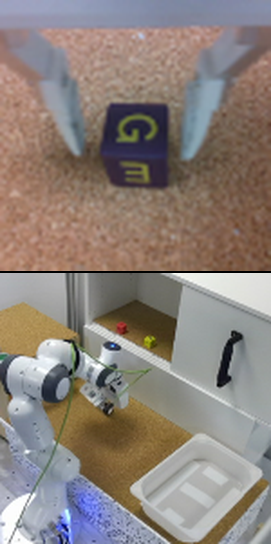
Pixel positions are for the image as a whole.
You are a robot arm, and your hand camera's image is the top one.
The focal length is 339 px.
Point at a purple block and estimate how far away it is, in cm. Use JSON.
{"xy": [134, 149], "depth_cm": 16.5}
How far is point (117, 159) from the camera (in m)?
0.168
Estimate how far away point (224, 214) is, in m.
0.180
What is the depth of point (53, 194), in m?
0.195
